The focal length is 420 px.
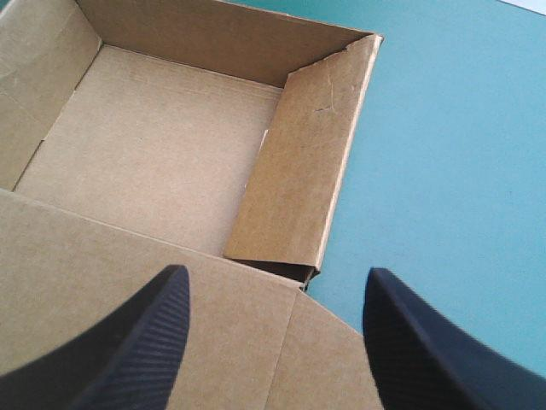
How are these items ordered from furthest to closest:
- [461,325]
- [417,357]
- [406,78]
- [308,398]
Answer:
[406,78] → [461,325] → [308,398] → [417,357]

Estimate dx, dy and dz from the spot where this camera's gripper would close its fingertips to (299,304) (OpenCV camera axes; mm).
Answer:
(15, 39, 128)

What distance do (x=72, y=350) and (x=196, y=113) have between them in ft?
1.150

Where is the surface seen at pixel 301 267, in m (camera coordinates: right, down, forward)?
(0.019, 0.052, 0.266)

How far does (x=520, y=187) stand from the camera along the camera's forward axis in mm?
375

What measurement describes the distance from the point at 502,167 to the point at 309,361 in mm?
259

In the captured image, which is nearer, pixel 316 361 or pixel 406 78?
pixel 316 361

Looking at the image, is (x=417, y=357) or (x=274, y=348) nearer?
(x=417, y=357)

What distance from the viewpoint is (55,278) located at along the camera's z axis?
26.9 cm

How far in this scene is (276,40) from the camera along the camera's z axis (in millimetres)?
357

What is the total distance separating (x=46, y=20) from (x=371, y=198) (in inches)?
12.43

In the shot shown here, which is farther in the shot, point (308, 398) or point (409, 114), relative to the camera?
point (409, 114)

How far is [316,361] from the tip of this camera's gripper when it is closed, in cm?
14.2

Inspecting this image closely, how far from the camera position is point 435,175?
381mm

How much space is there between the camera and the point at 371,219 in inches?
14.46

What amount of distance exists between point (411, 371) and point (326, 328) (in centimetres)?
16.5

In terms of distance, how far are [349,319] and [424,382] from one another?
10.55 inches

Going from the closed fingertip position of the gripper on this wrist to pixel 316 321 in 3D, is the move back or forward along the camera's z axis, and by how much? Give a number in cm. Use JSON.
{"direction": "forward", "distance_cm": 12.5}

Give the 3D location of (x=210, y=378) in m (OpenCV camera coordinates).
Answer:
(-0.037, 0.115, 0.252)

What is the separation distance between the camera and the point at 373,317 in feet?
0.365

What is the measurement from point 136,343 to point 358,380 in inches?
7.62

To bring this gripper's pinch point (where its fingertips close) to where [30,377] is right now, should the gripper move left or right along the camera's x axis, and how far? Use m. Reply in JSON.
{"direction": "left", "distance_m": 0.039}

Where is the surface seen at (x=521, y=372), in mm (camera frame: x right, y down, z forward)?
(42, 32, 72)

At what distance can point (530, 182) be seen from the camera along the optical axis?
376mm

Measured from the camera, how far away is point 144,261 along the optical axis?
10.45 inches

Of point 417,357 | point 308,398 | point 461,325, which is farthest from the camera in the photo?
point 461,325

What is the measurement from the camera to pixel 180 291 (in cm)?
10.9
